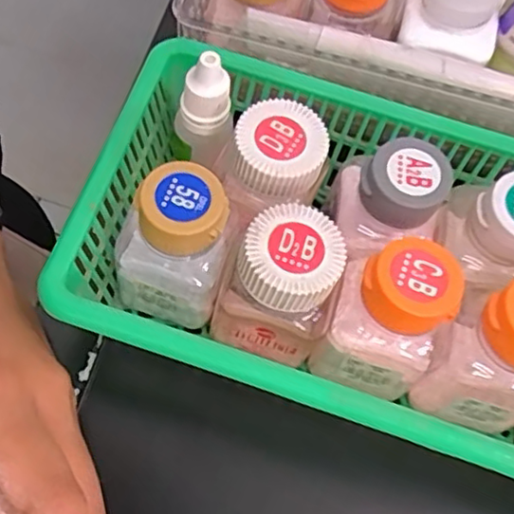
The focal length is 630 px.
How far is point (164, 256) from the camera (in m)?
0.213
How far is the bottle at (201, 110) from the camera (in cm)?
25.2
